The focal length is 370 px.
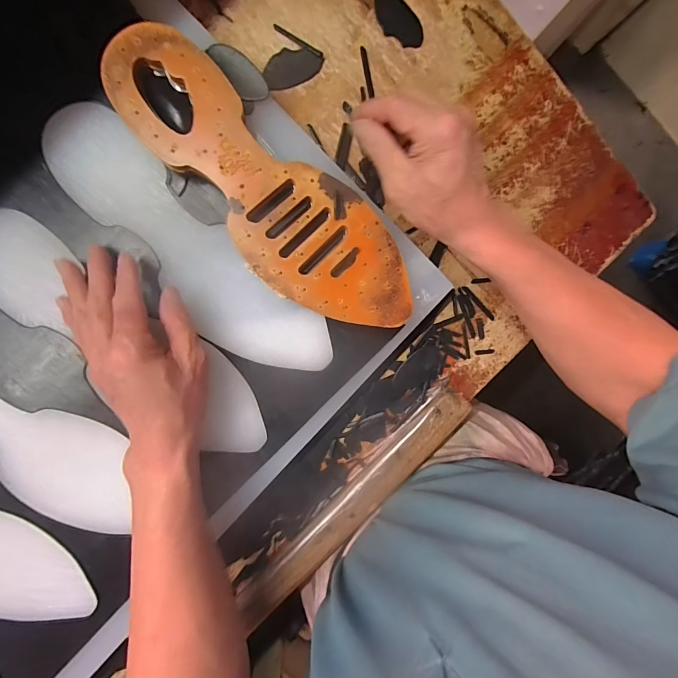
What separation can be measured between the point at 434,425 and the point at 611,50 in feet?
5.04

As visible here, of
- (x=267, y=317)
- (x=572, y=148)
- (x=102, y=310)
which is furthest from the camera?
(x=572, y=148)

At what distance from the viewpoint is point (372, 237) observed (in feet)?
1.01

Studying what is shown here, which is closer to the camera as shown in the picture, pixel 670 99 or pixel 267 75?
pixel 267 75

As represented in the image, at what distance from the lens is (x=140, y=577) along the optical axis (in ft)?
0.91

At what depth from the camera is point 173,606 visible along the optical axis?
0.27 metres

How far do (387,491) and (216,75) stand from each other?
39.8 centimetres

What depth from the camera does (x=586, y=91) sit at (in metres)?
1.28

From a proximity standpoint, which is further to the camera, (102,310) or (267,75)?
(267,75)

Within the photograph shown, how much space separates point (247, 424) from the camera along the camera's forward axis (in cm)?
33.0

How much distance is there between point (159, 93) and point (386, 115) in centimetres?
18.2

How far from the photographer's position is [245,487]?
34.1 cm

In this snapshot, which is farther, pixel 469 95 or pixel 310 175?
pixel 469 95

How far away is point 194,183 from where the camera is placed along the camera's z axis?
31.2 cm

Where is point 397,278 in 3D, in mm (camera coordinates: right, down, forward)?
(50, -52, 310)

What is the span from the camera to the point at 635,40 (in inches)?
44.86

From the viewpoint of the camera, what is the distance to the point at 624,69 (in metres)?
1.21

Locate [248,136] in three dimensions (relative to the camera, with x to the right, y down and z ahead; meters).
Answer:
(-0.072, -0.162, 0.291)

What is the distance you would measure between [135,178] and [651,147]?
1.71m

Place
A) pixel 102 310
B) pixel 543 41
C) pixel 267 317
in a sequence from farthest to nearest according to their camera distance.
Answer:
pixel 543 41
pixel 267 317
pixel 102 310

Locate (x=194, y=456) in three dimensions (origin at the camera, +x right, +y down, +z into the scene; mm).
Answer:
(-115, 93, 290)

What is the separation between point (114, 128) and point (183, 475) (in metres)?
0.29
